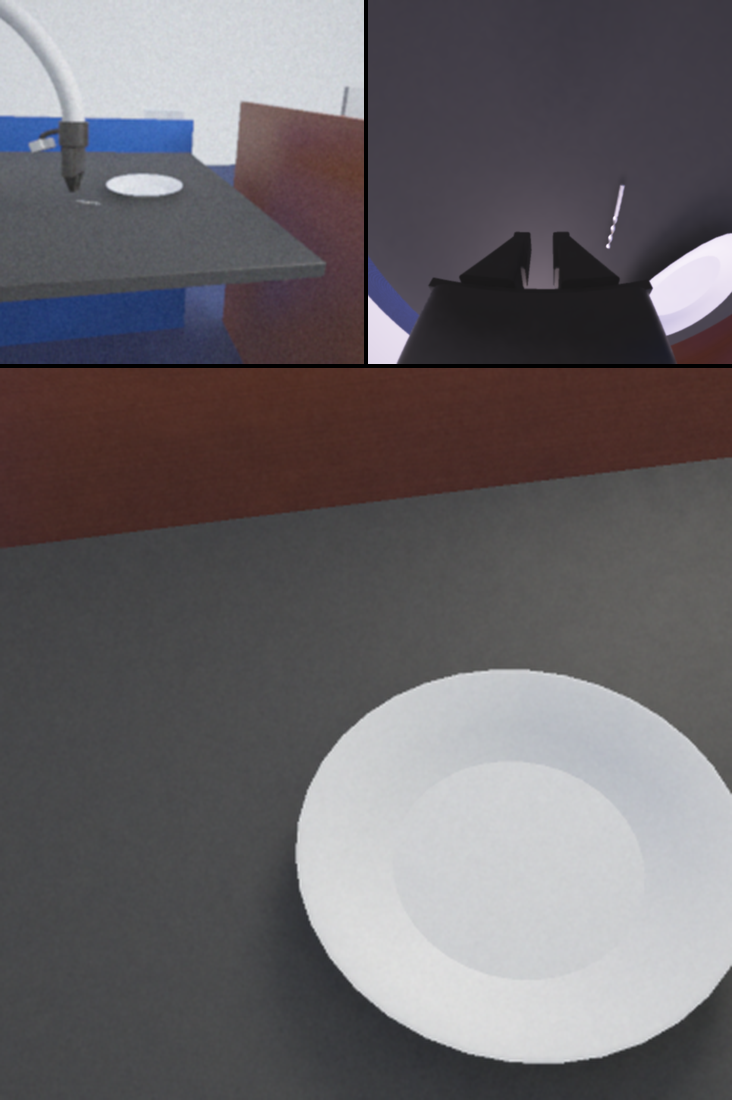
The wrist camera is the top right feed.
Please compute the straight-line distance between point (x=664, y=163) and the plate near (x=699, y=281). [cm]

~19.3 cm

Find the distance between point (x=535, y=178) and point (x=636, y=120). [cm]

~8.8 cm

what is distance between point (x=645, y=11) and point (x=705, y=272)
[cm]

~29.5 cm

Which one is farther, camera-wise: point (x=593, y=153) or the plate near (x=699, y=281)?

the plate near (x=699, y=281)

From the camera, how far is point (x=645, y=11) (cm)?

~9.7 cm

